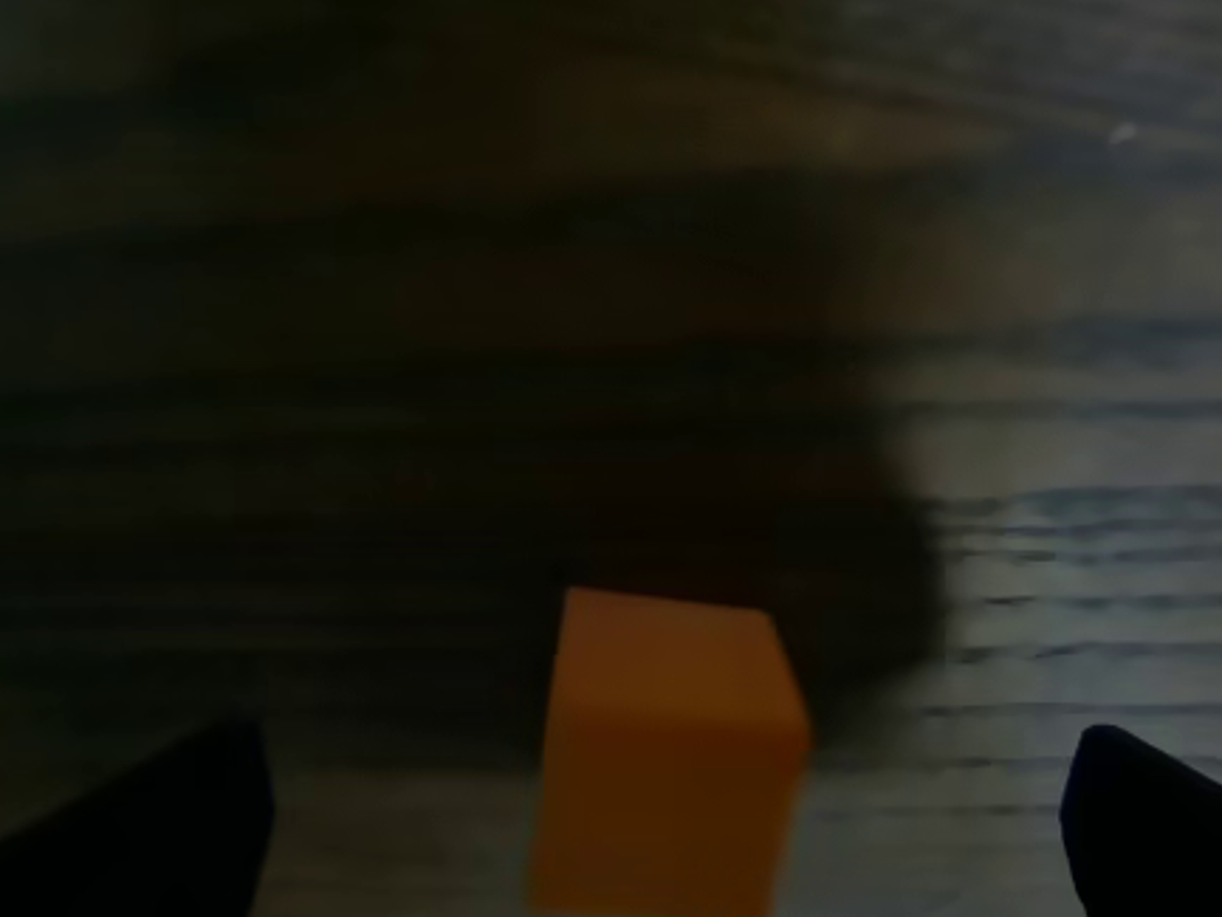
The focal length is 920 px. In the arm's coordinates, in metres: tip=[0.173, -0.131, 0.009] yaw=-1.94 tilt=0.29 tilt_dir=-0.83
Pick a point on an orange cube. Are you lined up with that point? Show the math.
Orange cube: at (673, 760)
Spot straight below the gripper: (656, 780)
Offset right in the image ≈ 0.001 m
Offset up in the image ≈ 0.007 m
Image right, in the arm's axes = (cos(yaw), sin(yaw)) = (cos(-1.94), sin(-1.94)) = (-0.361, -0.933)
Image up, in the arm's axes = (-sin(yaw), cos(yaw)) = (0.933, -0.361)
Move = offset right × image right + offset up × image up = 0.001 × (-0.361, -0.933) + 0.007 × (0.933, -0.361) = (0.006, -0.003) m
Target = tip + move = (0.173, -0.131) + (0.006, -0.003) = (0.179, -0.134) m
Length of the move = √(0.006² + (-0.003)²) = 0.007 m
Lined up (within 0.02 m)? 0.007 < 0.02, so yes
